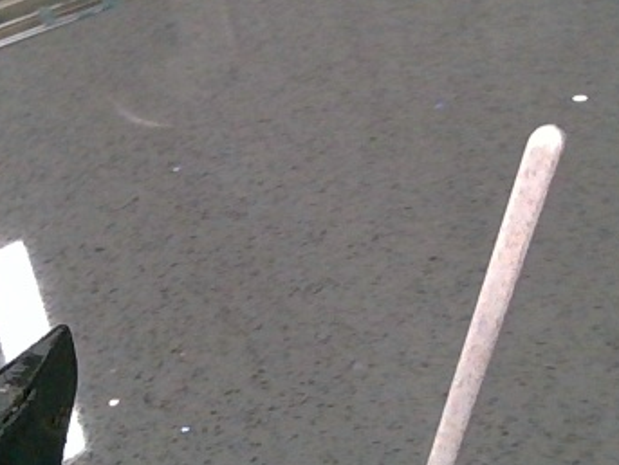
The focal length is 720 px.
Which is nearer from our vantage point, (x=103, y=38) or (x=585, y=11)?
(x=585, y=11)

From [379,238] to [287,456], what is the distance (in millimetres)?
136

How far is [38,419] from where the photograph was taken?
0.286ft

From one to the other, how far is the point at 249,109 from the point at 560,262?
241mm

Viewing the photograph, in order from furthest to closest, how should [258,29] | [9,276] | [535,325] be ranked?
[258,29] → [9,276] → [535,325]

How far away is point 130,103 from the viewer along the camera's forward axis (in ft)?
1.76

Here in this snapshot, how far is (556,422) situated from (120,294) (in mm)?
235

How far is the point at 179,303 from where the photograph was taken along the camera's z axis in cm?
39.4

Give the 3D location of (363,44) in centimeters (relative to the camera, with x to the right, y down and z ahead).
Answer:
(4.2, -14.6, 54.7)

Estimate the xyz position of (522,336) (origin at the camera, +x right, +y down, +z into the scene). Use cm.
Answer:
(10.3, 5.0, 35.1)

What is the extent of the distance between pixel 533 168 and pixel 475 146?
1.127ft

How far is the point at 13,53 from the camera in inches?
24.26

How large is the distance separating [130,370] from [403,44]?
0.32 meters

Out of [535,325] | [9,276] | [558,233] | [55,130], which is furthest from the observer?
[55,130]

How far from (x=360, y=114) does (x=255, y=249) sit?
13.4 centimetres

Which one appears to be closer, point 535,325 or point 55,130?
point 535,325

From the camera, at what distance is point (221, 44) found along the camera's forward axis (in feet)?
1.89

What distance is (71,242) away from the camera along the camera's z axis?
43.9 centimetres

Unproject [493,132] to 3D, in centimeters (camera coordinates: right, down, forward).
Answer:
(11.7, -6.4, 45.7)

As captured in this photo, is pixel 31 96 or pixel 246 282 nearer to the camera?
pixel 246 282

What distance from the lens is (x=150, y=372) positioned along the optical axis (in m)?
0.37

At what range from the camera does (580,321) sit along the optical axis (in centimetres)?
35.2

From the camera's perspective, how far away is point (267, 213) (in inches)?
17.06
